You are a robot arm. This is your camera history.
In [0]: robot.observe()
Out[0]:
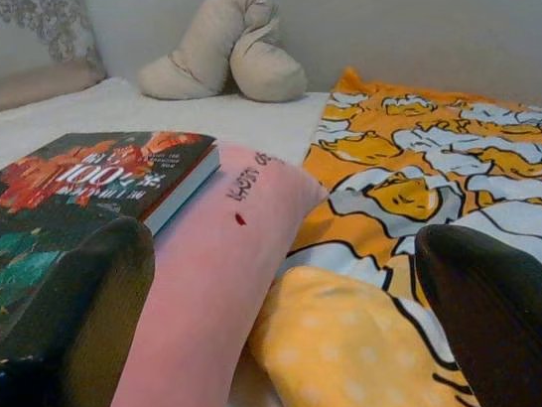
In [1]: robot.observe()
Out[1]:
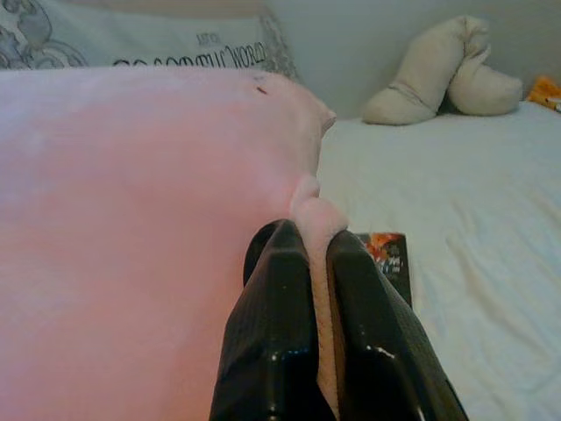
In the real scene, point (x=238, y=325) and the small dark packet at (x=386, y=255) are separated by 497 millimetres, point to point.
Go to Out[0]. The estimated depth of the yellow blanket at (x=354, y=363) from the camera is 249 millimetres.
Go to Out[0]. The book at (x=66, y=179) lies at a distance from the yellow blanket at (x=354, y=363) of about 221 millimetres.
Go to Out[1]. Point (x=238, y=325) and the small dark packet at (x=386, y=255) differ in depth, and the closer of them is point (x=238, y=325).
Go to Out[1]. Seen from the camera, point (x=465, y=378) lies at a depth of 367 millimetres.
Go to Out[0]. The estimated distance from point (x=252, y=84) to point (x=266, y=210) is 805 millimetres.
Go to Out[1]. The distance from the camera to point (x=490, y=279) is 492 millimetres.
